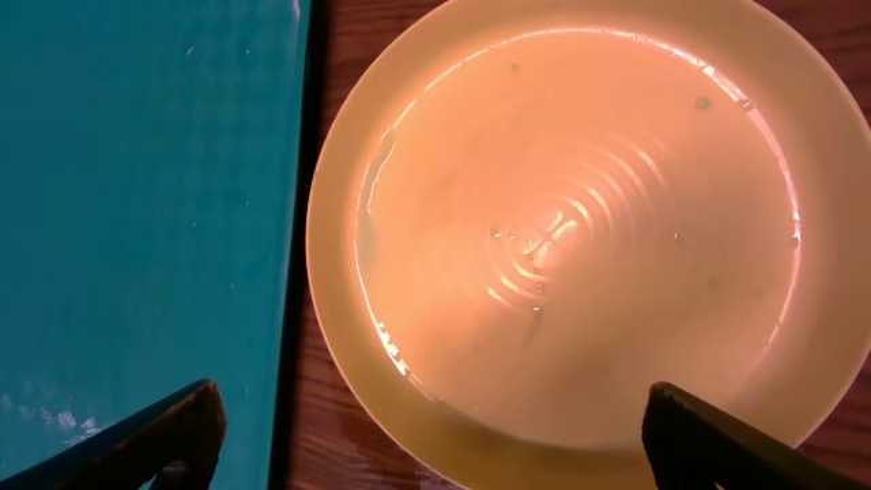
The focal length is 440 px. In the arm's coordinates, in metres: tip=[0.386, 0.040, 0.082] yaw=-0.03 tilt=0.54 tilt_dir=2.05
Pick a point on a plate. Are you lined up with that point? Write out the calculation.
Plate: pixel (558, 217)
Spot straight below the gripper: (490, 340)
Gap right in the image: about 0.027 m
Gap up in the image: about 0.048 m
Image right, in the arm's axes = (cos(yaw), sin(yaw)) = (cos(-0.03), sin(-0.03)) = (1.000, -0.030)
Image up, in the arm's axes = (-sin(yaw), cos(yaw)) = (0.030, 1.000)
Move = gap right * image right + gap up * image up = 0.027 * (1.000, -0.030) + 0.048 * (0.030, 1.000) = (0.028, 0.047) m
Goal = tip + move = (0.386, 0.040) + (0.028, 0.047) = (0.414, 0.087) m
Distance to move = sqrt(0.028^2 + 0.047^2) = 0.055 m
Lined up (within 0.02 m)? 0.055 >= 0.02, so no
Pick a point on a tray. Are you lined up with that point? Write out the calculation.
Tray: pixel (136, 204)
Spot straight below the gripper: (490, 340)
Gap right in the image: about -0.195 m
Gap up in the image: about 0.060 m
Image right, in the arm's axes = (cos(yaw), sin(yaw)) = (cos(-0.03), sin(-0.03)) = (1.000, -0.030)
Image up, in the arm's axes = (-sin(yaw), cos(yaw)) = (0.030, 1.000)
Move = gap right * image right + gap up * image up = -0.195 * (1.000, -0.030) + 0.060 * (0.030, 1.000) = (-0.193, 0.066) m
Goal = tip + move = (0.386, 0.040) + (-0.193, 0.066) = (0.193, 0.106) m
Distance to move = sqrt((-0.193)^2 + 0.066^2) = 0.204 m
Lined up (within 0.02 m)? 0.204 >= 0.02, so no
